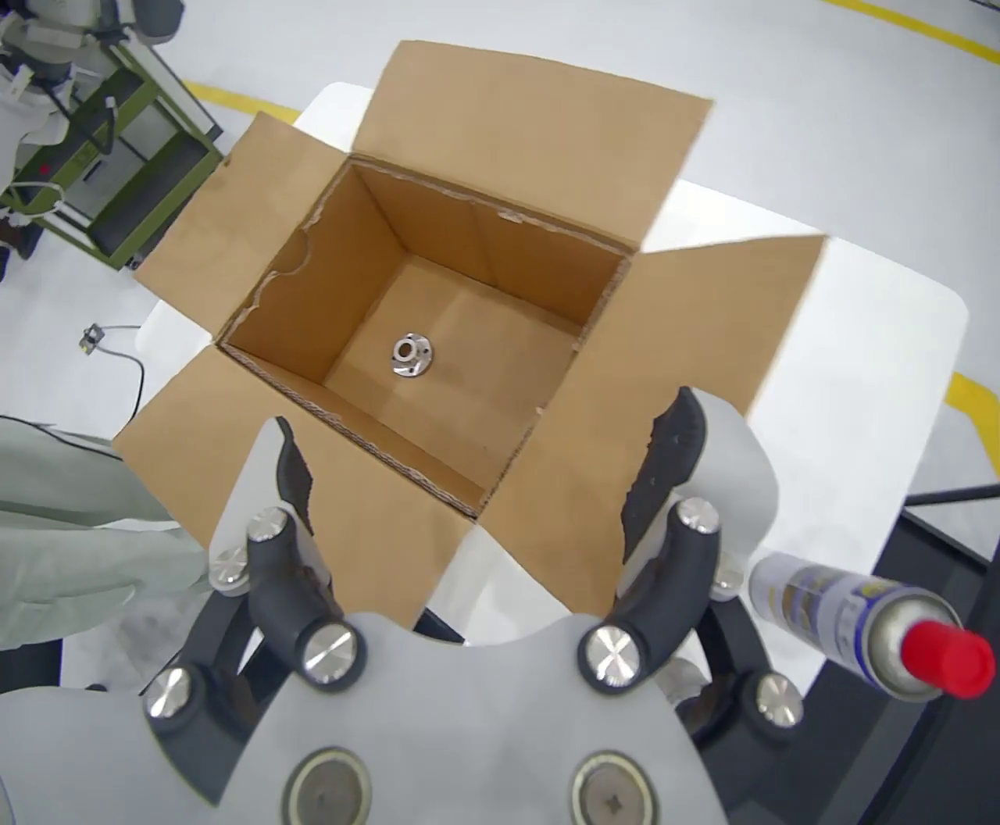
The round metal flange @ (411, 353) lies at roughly 45 cm from the camera.
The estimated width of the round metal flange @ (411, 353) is 5 cm.
